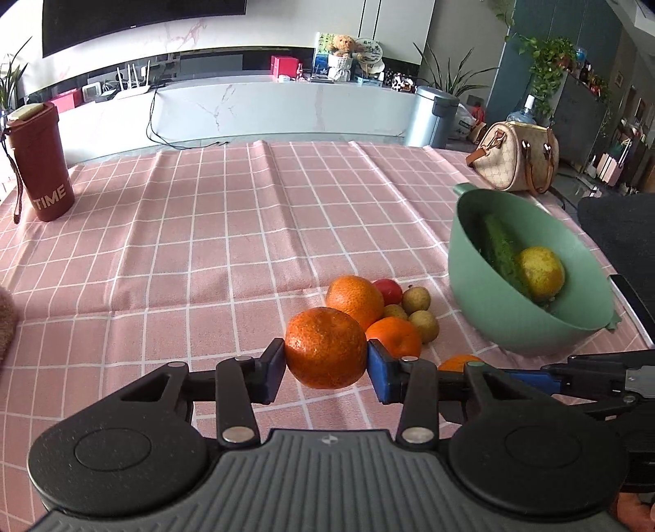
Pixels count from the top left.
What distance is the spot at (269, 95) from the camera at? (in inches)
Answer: 54.1
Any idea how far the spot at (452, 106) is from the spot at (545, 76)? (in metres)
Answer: 1.460
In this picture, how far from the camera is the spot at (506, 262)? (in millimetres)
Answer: 263
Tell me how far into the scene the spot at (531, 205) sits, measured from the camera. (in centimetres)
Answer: 29.9
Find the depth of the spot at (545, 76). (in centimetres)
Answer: 168.0
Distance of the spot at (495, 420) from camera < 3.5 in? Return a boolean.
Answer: True
